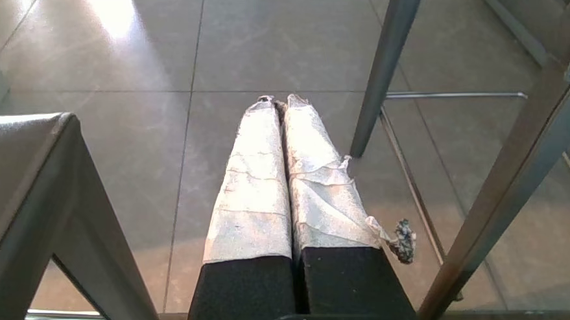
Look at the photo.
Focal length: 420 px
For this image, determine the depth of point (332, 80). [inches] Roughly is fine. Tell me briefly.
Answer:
Seen from the camera, point (332, 80) lies at a depth of 46 inches.
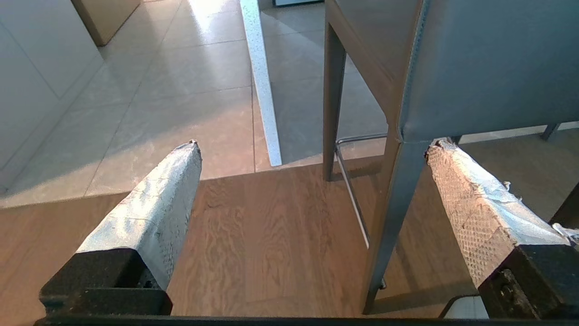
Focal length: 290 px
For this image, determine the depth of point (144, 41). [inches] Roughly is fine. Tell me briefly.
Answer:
Seen from the camera, point (144, 41) lies at a depth of 77 inches.
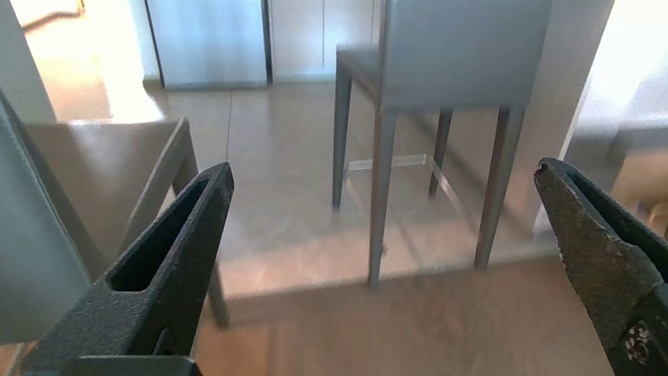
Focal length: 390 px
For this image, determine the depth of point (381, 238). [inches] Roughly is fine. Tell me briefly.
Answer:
Seen from the camera, point (381, 238) lies at a depth of 40 inches.
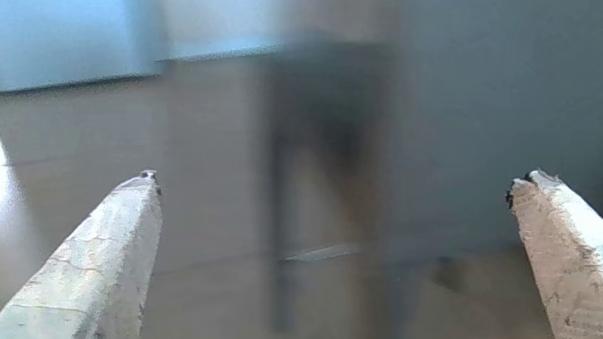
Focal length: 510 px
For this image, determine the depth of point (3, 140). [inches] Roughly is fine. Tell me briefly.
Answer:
Seen from the camera, point (3, 140) lies at a depth of 64 inches.
